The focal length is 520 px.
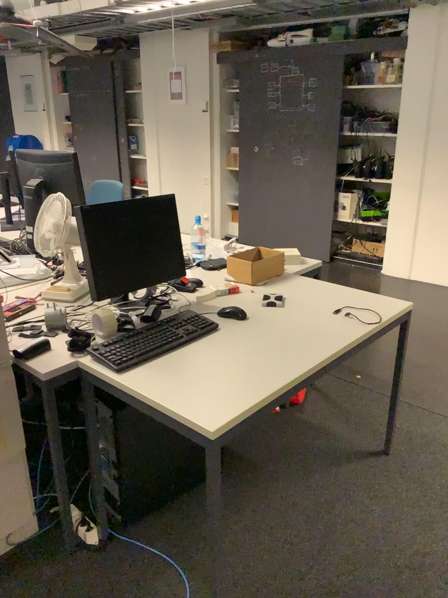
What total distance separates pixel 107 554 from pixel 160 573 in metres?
0.22

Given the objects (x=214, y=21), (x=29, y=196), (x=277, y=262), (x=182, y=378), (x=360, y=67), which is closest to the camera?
(x=182, y=378)

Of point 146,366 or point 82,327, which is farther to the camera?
point 82,327

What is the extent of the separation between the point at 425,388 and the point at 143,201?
6.19 feet

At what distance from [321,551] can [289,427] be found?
76 cm

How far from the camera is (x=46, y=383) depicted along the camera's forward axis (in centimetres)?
167

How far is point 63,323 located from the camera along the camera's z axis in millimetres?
1908

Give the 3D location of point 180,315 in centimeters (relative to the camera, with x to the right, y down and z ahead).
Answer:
(-17, 6, 195)

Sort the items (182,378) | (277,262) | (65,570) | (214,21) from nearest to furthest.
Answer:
(182,378) → (65,570) → (277,262) → (214,21)

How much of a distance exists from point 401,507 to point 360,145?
365 cm

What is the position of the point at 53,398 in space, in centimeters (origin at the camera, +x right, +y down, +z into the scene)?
(-77, 45, 233)

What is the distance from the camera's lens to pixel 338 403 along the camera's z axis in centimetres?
275

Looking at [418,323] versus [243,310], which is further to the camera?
[418,323]

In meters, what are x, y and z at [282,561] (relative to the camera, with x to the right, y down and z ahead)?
(0.20, 0.91, 1.80)

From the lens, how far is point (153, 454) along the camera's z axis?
1.97m

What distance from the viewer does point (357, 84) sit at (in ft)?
15.1

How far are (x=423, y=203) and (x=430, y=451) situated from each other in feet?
8.60

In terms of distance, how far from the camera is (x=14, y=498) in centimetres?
181

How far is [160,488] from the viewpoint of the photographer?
204 centimetres

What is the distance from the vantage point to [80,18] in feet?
12.6

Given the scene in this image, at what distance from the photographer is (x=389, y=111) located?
14.9ft

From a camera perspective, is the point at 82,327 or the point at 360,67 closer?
the point at 82,327

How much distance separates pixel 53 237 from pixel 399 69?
11.3ft
